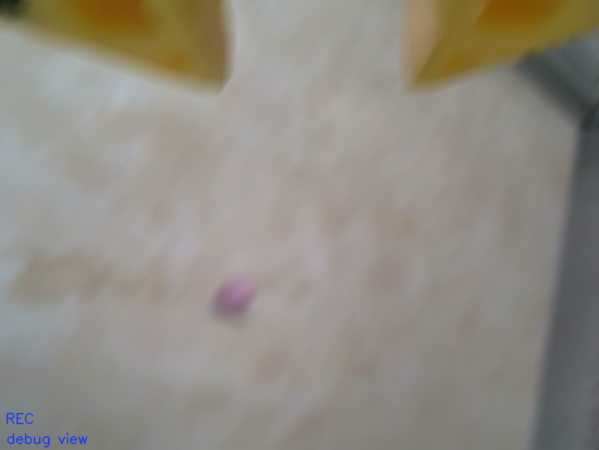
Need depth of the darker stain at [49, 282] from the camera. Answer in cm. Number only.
23.5

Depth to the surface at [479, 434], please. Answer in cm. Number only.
46.0

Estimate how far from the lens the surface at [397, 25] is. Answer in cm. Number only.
37.6

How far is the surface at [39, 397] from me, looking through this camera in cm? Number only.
23.2

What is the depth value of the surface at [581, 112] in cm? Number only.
58.8

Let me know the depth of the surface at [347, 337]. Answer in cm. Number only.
35.1

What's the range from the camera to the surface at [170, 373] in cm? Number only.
27.1

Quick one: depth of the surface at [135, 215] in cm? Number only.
25.9

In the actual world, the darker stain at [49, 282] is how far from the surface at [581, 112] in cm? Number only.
61.1

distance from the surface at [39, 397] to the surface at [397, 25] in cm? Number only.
34.3

